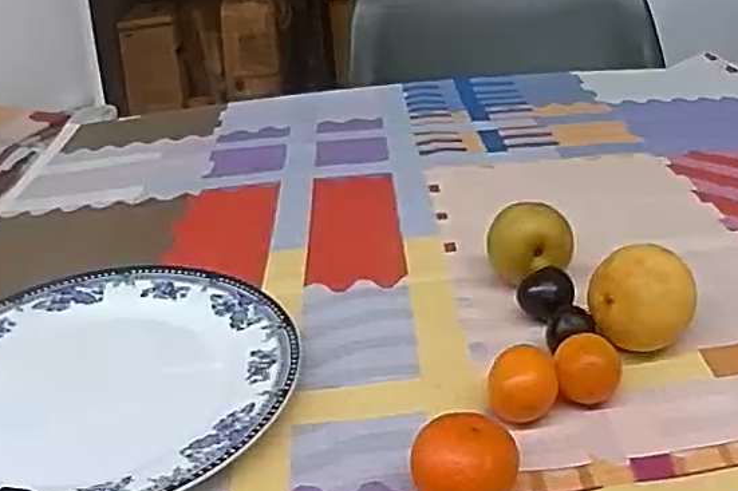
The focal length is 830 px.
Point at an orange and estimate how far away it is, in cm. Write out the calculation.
Pixel: (464, 462)
Opposite edges: (416, 440), (510, 487)
Apparent size = √((510 − 416)² + (487 − 440)²) = 105 px
True size ≈ 3.9 cm
Distance = focal length × true size ÷ apparent size = 830 × 3.9 ÷ 105 = 30.8 cm
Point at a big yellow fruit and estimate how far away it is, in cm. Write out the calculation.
Pixel: (643, 292)
Opposite edges: (604, 259), (680, 334)
Apparent size = √((680 − 604)² + (334 − 259)²) = 107 px
True size ≈ 5.0 cm
Distance = focal length × true size ÷ apparent size = 830 × 5.0 ÷ 107 = 38.8 cm
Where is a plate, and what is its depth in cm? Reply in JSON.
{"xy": [99, 389], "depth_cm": 38.2}
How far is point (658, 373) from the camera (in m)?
0.37
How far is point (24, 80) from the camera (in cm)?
168.5
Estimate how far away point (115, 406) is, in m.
0.37
